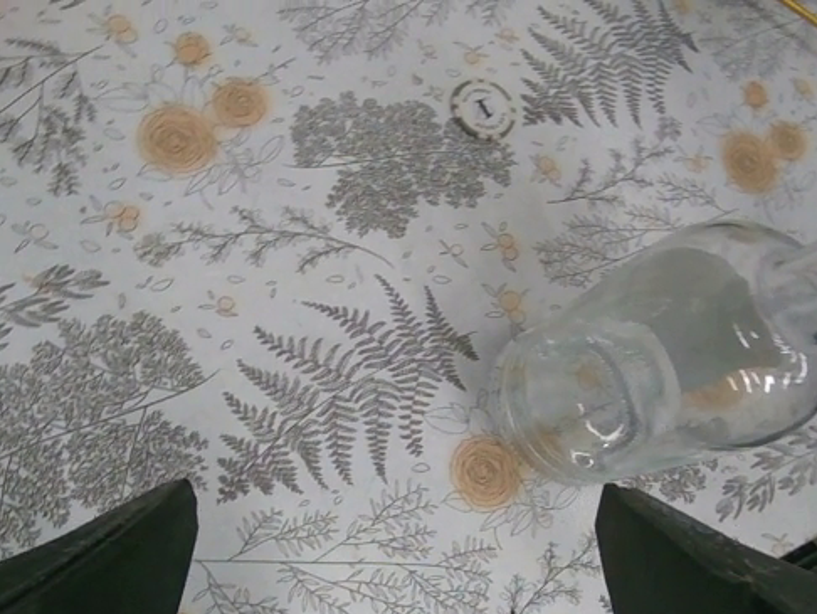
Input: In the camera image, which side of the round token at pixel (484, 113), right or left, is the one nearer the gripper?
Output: left
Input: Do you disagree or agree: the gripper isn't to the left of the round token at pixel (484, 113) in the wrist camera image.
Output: disagree
